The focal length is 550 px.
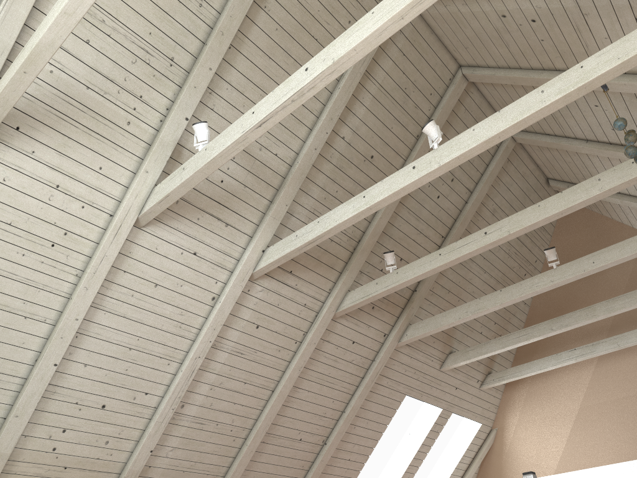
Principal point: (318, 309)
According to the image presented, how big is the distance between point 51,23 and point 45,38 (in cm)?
5

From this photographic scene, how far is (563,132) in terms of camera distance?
2.93 metres

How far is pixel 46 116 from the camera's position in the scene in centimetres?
186

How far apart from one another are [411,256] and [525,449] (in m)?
2.28

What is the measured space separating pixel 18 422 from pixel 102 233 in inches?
32.8

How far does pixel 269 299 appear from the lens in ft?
8.88

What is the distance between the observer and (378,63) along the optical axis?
2528 millimetres

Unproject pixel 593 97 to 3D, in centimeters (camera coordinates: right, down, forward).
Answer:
(124, -96, 247)

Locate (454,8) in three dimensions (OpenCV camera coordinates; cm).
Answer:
(59, -131, 237)

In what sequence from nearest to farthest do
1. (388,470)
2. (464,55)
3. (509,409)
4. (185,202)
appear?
(185,202) < (464,55) < (388,470) < (509,409)

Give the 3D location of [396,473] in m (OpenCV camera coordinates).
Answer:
(0.59, 1.23, 4.11)

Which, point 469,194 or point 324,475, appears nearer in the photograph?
point 469,194

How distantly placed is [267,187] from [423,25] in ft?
3.56

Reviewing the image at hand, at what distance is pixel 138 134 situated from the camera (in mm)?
2048

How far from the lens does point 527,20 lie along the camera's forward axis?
2196 millimetres

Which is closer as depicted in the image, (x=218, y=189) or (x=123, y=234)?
(x=123, y=234)

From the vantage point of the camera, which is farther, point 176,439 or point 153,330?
point 176,439

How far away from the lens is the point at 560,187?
356 cm

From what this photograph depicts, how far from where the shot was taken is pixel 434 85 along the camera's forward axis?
2.77 meters

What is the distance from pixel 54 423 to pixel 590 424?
3.72m

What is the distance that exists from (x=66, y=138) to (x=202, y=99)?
1.74 feet

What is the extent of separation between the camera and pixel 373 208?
7.13ft

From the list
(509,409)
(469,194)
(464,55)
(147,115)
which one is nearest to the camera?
(147,115)
